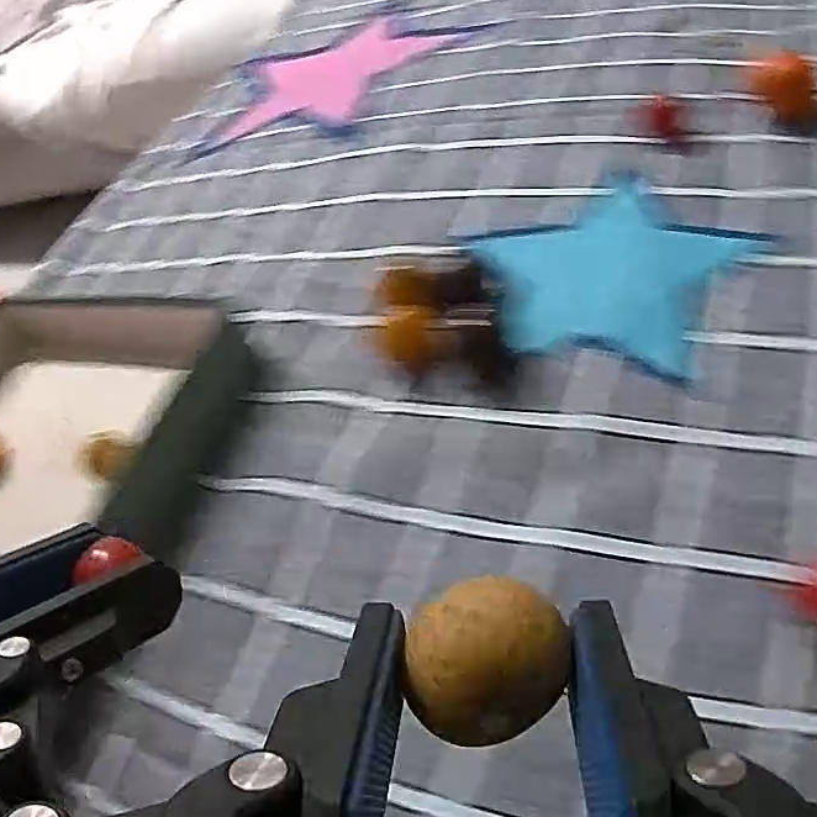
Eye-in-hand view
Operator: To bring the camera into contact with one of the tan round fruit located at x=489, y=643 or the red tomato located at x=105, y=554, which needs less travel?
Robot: The tan round fruit
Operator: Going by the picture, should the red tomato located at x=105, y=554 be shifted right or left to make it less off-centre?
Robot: Right
